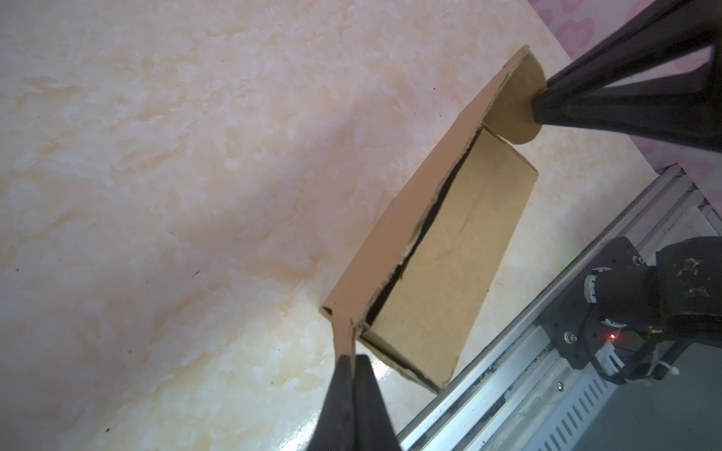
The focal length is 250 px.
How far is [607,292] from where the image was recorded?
12.01 inches

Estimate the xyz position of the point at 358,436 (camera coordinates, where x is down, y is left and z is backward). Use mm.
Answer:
(48, -1, -61)

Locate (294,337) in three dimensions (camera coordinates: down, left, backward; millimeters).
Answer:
(107, 59, -255)

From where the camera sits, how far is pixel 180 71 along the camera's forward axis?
29.8 centimetres

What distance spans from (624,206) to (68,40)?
775 millimetres

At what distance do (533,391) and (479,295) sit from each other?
0.254 metres

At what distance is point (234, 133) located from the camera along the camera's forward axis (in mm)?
293

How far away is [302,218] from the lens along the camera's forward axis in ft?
0.940

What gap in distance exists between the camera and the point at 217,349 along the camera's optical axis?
0.785 feet

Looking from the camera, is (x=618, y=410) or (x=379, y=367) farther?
(x=618, y=410)

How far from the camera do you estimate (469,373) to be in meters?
0.286

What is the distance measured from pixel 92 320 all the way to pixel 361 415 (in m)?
0.285

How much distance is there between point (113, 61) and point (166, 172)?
143 millimetres

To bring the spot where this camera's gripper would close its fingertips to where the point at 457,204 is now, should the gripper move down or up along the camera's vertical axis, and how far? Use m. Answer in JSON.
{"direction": "up", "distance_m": 0.061}

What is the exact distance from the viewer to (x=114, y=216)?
24.8 cm

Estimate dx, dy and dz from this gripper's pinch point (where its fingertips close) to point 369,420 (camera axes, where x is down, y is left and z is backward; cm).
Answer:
(-0.4, -0.4, 3.1)

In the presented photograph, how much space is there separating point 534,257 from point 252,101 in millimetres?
411

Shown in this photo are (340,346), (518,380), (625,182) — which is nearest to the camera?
(340,346)

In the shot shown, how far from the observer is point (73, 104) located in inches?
10.43

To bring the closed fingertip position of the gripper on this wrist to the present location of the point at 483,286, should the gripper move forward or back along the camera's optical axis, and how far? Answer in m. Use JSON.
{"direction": "forward", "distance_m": 0.045}

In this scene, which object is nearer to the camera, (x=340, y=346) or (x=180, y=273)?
(x=340, y=346)

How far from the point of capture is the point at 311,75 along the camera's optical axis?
1.099 feet

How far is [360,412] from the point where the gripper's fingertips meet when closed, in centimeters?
2.8

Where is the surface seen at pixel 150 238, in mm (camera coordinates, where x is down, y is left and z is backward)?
(13, 200, -250)

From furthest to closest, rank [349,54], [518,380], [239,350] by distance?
1. [349,54]
2. [518,380]
3. [239,350]

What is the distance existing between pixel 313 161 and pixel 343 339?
244mm

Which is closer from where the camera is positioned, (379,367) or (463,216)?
(463,216)
